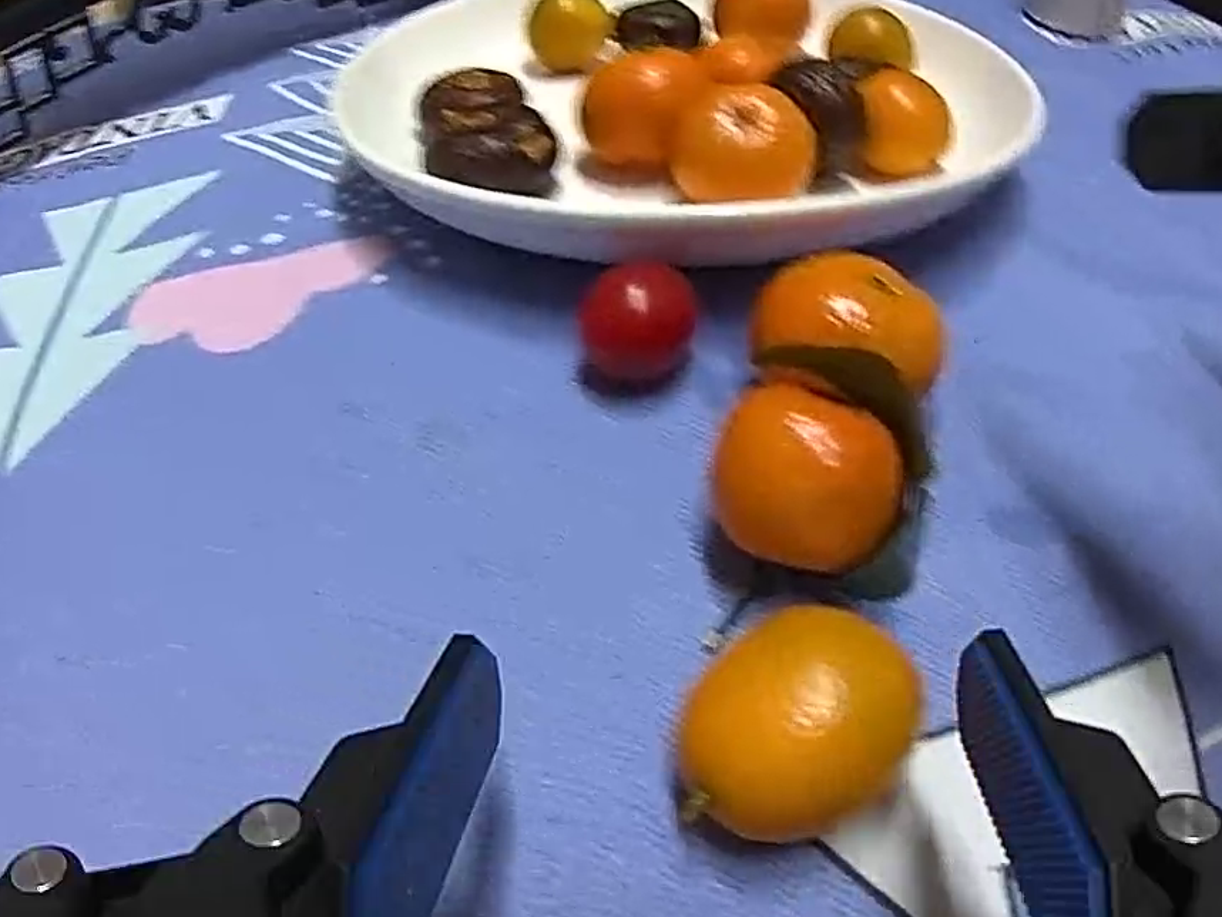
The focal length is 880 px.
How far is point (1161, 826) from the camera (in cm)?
7.2
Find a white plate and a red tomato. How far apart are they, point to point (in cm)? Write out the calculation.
White plate: at (591, 218), depth ≈ 20.6 cm
Red tomato: at (640, 315), depth ≈ 20.1 cm
Difference across the image ≈ 2.8 cm
Depth difference = 20.6 − 20.1 = 0.5 cm
Total distance = √(difference across the image² + depth difference²) = √(2.8² + 0.5²) = 2.8 cm
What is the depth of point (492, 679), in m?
0.12
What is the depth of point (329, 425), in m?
0.20
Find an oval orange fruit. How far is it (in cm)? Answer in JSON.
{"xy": [798, 726], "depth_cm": 12.3}
